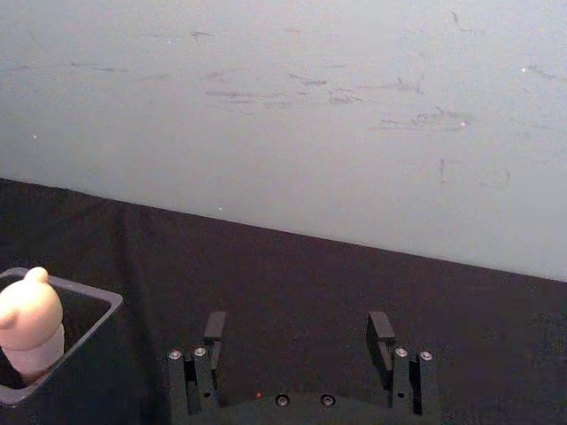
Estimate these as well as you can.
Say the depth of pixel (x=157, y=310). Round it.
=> 0.31 m
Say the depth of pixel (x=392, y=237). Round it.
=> 0.41 m
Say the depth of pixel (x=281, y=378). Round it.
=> 0.26 m
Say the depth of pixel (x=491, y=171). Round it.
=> 0.35 m
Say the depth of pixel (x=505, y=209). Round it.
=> 0.36 m
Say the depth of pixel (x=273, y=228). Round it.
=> 0.45 m
